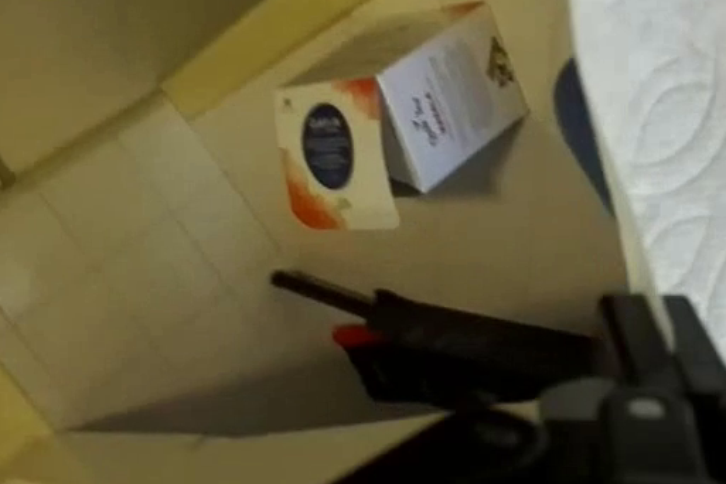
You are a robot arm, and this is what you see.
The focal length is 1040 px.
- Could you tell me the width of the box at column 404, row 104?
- Best guess: 5.3 in.
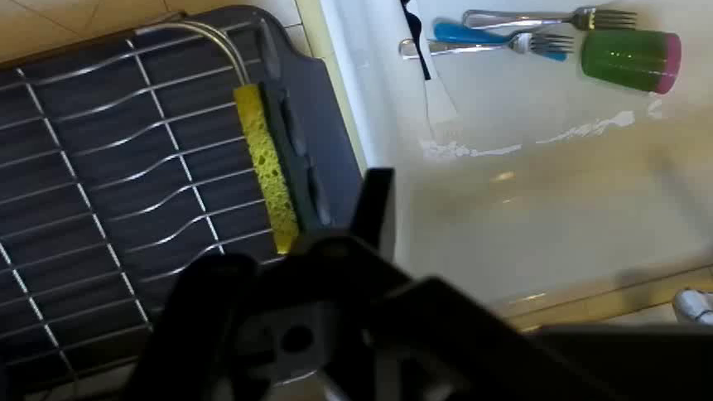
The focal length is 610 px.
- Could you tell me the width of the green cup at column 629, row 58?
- Best guess: 2.3 in.
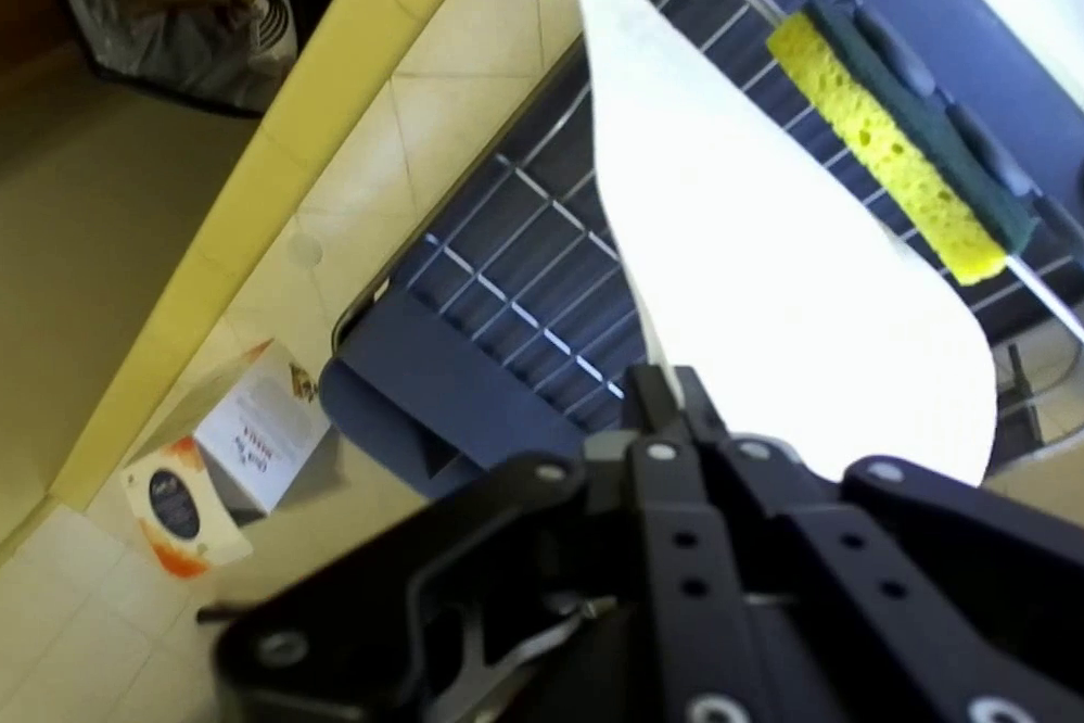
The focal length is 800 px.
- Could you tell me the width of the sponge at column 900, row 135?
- Best guess: 1.4 in.
